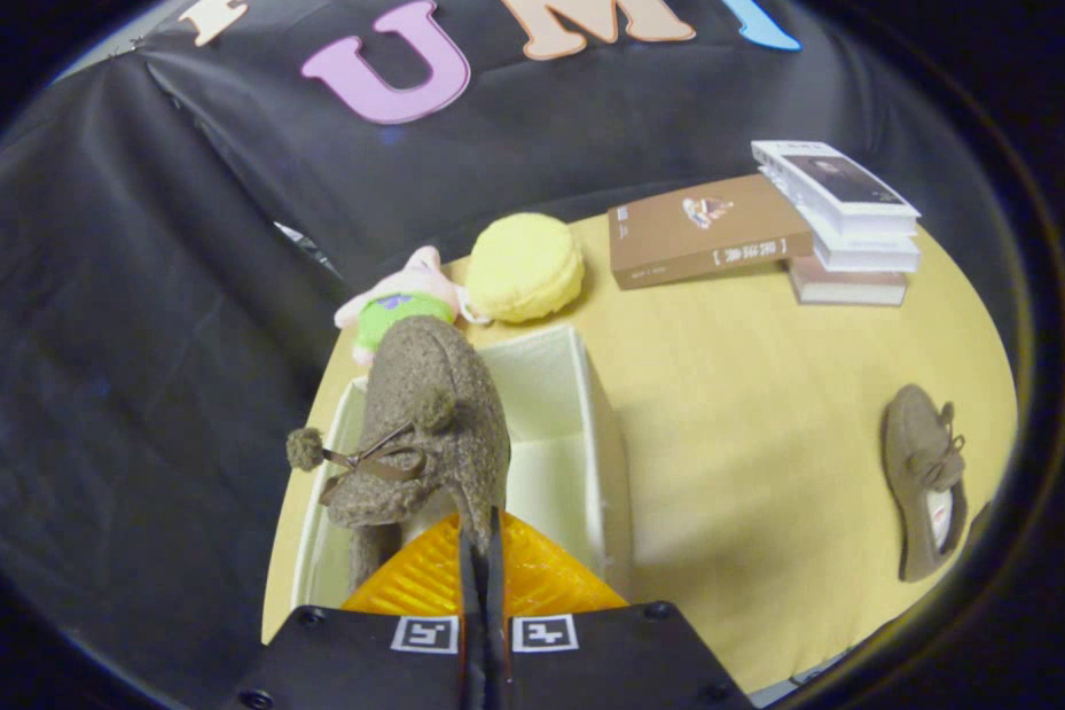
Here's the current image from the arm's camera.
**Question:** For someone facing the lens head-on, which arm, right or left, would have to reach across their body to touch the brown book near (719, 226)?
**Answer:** right

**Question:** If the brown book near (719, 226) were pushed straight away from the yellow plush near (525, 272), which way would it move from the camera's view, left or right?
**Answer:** right

